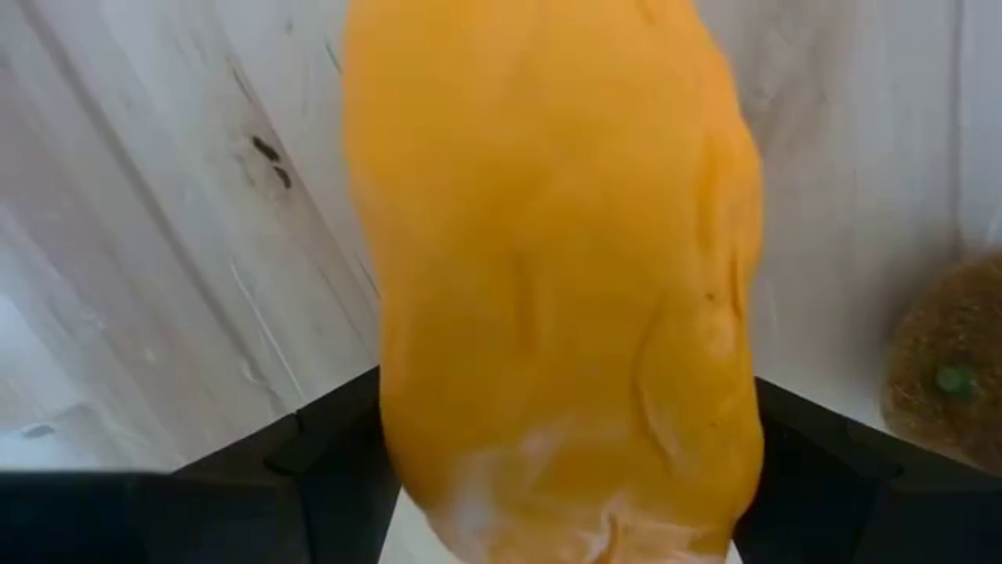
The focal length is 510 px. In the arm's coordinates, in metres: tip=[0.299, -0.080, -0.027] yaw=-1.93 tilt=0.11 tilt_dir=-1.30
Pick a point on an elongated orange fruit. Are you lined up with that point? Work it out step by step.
Elongated orange fruit: pixel (548, 267)
Going straight down, the gripper lands at: (551, 371)
Offset right in the picture ≈ -0.008 m
Offset up in the picture ≈ 0.033 m
Picture right, in the arm's axes = (cos(yaw), sin(yaw)) = (cos(-1.93), sin(-1.93)) = (-0.352, -0.936)
Picture up, in the arm's axes = (-sin(yaw), cos(yaw)) = (0.936, -0.352)
Move = offset right · picture right + offset up · picture up = -0.008 · (-0.352, -0.936) + 0.033 · (0.936, -0.352) = (0.034, -0.004) m
Target = tip + move = (0.299, -0.080) + (0.034, -0.004) = (0.333, -0.084) m
Distance to move = √(0.034² + (-0.004)²) = 0.034 m
Lined up (within 0.02 m)? 0.034 ≥ 0.02, so no
